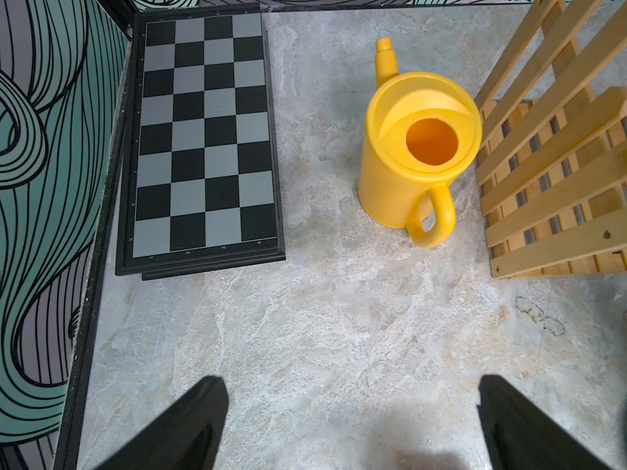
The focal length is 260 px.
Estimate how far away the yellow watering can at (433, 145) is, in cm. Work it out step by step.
Actual span ≈ 9.0 cm
Opposite edges: (365, 136), (477, 152)
Span in pixels = √((477 − 365)² + (152 − 136)²) = 113 px
Depth = focal length × actual span / span in pixels = 260 × 9.0 / 113 = 20.7 cm
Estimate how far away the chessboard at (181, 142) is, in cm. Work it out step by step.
Actual span ≈ 16.1 cm
Opposite edges: (126, 147), (274, 135)
Span in pixels = √((274 − 126)² + (147 − 135)²) = 148 px
Depth = focal length × actual span / span in pixels = 260 × 16.1 / 148 = 28.3 cm
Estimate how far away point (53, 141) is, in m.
0.307
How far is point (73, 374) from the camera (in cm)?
31.6
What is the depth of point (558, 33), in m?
0.201
